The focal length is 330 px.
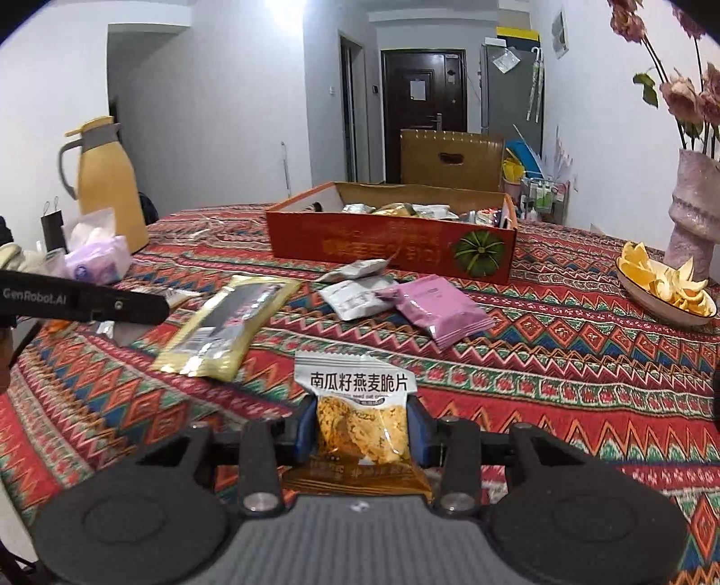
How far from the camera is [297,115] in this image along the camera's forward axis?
236.9cm

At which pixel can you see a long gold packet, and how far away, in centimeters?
(225, 328), 28.4 centimeters

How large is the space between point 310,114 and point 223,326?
2784 millimetres

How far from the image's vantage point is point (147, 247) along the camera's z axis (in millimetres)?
575

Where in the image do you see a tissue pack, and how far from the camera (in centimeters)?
[97,258], 40.0 centimeters

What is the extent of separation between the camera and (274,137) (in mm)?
2525

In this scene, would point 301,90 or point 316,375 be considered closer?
point 316,375

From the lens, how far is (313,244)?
421 mm

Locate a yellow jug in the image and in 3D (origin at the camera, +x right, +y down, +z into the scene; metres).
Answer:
[106,184], at (-0.487, -0.267, 0.457)

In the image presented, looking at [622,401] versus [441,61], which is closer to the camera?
[622,401]

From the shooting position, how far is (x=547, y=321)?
0.295 meters

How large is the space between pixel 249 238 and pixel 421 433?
0.519 metres

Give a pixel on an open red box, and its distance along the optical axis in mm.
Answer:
(387, 243), 383 mm

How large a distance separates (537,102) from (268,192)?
2543 millimetres

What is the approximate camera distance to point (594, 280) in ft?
1.198

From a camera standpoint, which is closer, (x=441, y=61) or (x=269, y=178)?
(x=269, y=178)

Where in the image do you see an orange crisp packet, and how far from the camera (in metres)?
(360, 405), 0.132 metres

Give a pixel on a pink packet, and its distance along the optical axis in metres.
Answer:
(437, 310), 0.278 metres

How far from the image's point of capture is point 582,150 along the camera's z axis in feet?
4.212

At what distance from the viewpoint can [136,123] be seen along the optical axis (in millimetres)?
2802

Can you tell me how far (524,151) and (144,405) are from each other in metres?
2.642

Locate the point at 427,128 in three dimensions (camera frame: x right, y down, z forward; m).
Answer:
(0.894, -2.662, 3.920)

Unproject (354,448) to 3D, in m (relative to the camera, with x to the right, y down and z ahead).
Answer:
(-0.003, 0.045, 0.116)
